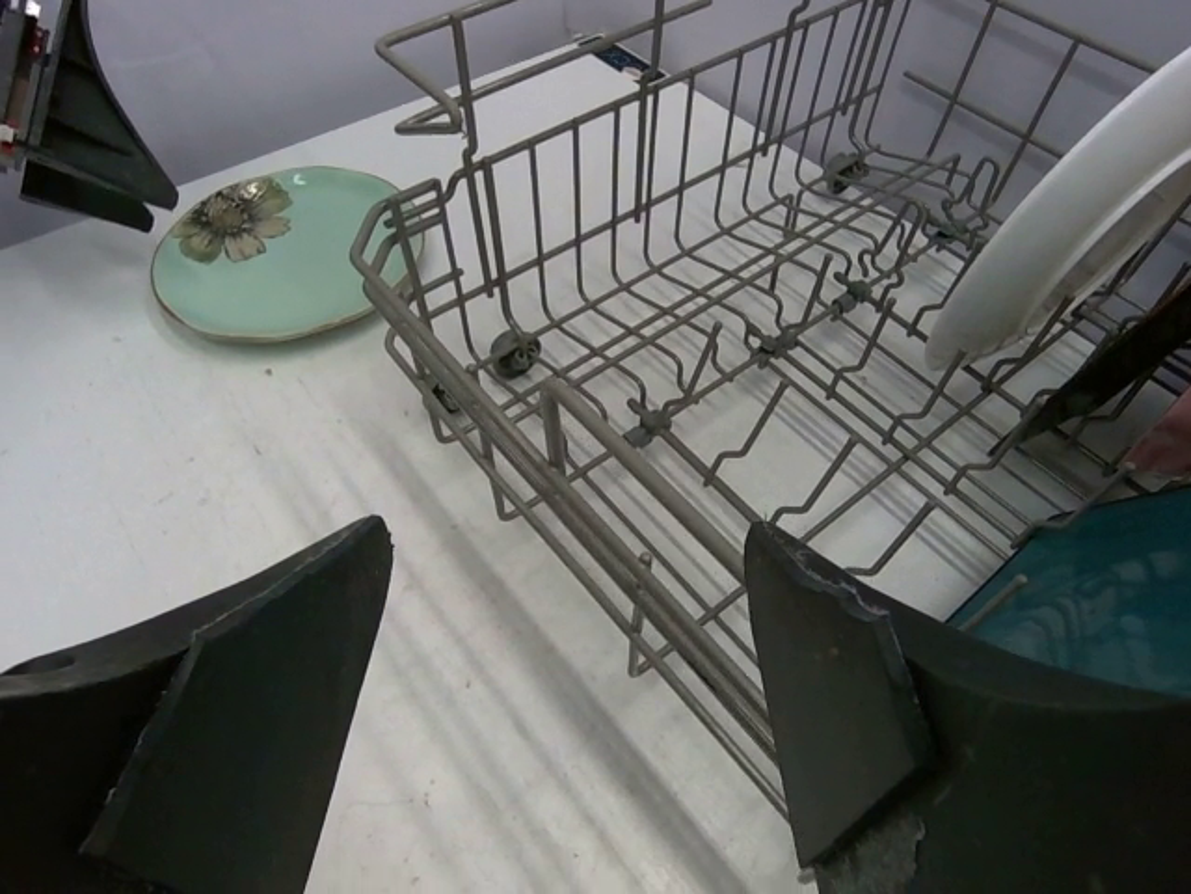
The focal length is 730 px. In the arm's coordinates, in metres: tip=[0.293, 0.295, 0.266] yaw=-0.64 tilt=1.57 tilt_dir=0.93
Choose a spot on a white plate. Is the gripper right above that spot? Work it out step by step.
White plate: pixel (1123, 181)
Where the gripper would land: (573, 822)
Error right in the image ≈ 0.234 m
Error up in the image ≈ 0.212 m
Image right, in the arm's axes = (cos(yaw), sin(yaw)) = (cos(-0.64), sin(-0.64)) = (0.802, -0.597)
Image up, in the arm's axes = (-sin(yaw), cos(yaw)) = (0.597, 0.802)
Move = error right × image right + error up × image up = 0.234 × (0.802, -0.597) + 0.212 × (0.597, 0.802) = (0.314, 0.030) m
Goal = tip + move = (0.293, 0.295) + (0.314, 0.030) = (0.607, 0.325) m
Distance to move = √(0.314² + 0.030²) = 0.315 m
Lined up (within 0.02 m)? 0.315 ≥ 0.02, so no
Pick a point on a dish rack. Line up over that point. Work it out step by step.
Dish rack: pixel (693, 261)
Where the gripper would land: (573, 822)
Error right in the image ≈ 0.080 m
Error up in the image ≈ 0.388 m
Image right, in the arm's axes = (cos(yaw), sin(yaw)) = (cos(-0.64), sin(-0.64)) = (0.802, -0.597)
Image up, in the arm's axes = (-sin(yaw), cos(yaw)) = (0.597, 0.802)
Move = error right × image right + error up × image up = 0.080 × (0.802, -0.597) + 0.388 × (0.597, 0.802) = (0.296, 0.263) m
Goal = tip + move = (0.293, 0.295) + (0.296, 0.263) = (0.589, 0.558) m
Distance to move = √(0.296² + 0.263²) = 0.396 m
Lined up already (within 0.02 m)? 0.396 ≥ 0.02, so no
